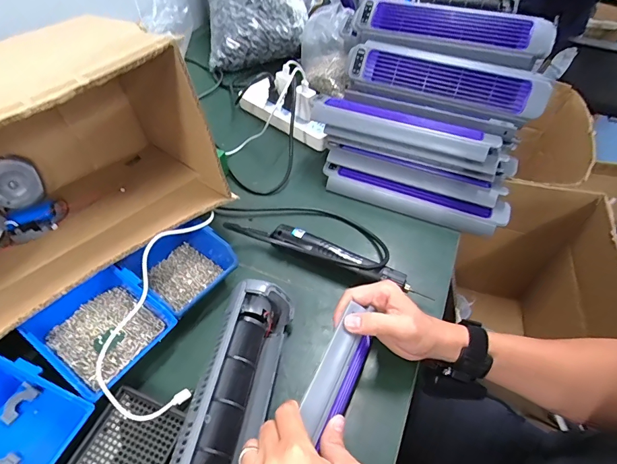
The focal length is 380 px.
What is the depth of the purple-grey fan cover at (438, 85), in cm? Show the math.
Edge pixels: (349, 61), (548, 102)
Real size: about 32.2 cm
Size in pixels = sqrt((548 - 349)^2 + (102 - 61)^2) = 203 px
Distance = focal length * real size / size in pixels = 380 * 32.2 / 203 = 60.3 cm
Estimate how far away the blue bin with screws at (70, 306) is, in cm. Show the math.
Edge pixels: (53, 367), (141, 284)
Real size: about 14.3 cm
Size in pixels = sqrt((141 - 53)^2 + (367 - 284)^2) = 121 px
Distance = focal length * real size / size in pixels = 380 * 14.3 / 121 = 44.9 cm
